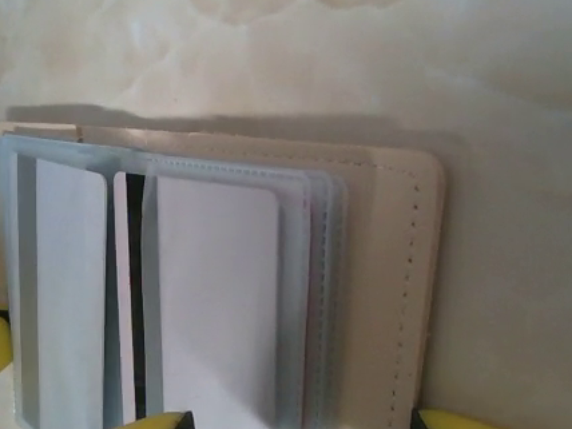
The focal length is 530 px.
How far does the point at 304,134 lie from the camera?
103 mm

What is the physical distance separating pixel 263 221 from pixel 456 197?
3.4 cm

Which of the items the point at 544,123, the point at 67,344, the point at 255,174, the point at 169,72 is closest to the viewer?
the point at 544,123

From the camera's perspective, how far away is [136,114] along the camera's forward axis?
0.136 meters

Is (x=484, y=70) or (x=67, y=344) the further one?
(x=67, y=344)

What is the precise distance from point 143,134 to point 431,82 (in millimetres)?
77

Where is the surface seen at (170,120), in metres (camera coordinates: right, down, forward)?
(-0.028, -0.022, 0.128)

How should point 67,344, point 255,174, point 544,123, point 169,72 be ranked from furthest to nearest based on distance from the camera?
1. point 67,344
2. point 169,72
3. point 255,174
4. point 544,123

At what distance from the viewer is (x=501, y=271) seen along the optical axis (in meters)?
0.081

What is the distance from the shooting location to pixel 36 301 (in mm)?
162

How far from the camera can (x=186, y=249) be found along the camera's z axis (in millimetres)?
110

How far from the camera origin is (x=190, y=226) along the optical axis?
10.9 centimetres

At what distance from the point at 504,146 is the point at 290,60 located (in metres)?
0.045

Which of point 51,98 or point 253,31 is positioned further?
point 51,98

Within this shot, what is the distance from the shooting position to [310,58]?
0.100 meters

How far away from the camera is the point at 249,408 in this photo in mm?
101

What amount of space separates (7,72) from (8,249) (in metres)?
0.059

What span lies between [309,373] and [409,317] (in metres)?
0.021

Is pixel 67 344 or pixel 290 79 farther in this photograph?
pixel 67 344

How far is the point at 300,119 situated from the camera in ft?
0.338

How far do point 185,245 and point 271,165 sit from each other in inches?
1.01

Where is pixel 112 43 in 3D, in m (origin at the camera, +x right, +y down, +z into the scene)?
(-0.045, -0.044, 0.140)

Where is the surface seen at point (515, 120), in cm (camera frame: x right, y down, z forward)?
(3.4, -1.4, 7.8)
